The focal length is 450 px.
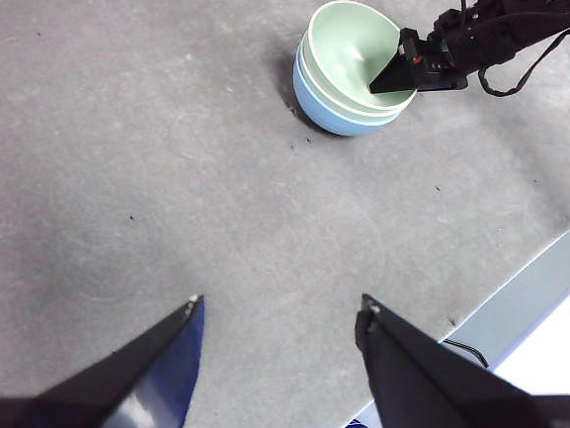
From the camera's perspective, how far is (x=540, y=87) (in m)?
0.712

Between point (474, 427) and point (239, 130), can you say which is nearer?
point (474, 427)

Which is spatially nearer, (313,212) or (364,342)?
(364,342)

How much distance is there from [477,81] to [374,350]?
658 mm

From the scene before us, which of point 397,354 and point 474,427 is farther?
point 397,354

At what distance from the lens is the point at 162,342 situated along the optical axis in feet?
0.324

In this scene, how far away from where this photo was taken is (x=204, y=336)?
38.0cm

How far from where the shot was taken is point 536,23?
15.24 inches

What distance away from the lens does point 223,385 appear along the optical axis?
0.366 meters

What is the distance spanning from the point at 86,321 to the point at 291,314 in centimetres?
17.4

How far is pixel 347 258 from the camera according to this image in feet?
1.503

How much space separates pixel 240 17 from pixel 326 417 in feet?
1.587

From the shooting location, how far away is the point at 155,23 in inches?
21.15

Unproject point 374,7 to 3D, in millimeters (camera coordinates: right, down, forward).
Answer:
(135, -311, 684)

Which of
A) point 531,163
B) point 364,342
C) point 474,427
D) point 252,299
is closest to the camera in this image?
point 474,427

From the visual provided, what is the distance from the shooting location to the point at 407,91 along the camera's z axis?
50.6 centimetres

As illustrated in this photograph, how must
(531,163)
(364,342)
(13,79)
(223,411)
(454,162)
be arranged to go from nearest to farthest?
(364,342), (223,411), (13,79), (454,162), (531,163)

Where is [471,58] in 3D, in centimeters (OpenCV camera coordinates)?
(17.9, -14.9, 43.6)

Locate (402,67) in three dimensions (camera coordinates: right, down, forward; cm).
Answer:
(12.4, -15.4, 47.8)

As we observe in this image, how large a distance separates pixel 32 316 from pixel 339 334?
258mm

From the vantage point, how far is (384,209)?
0.504 meters

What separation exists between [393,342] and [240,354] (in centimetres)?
30.2

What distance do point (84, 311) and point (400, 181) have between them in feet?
1.189
